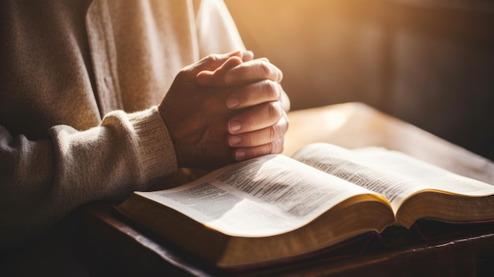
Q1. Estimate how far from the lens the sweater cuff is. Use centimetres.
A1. 81.3

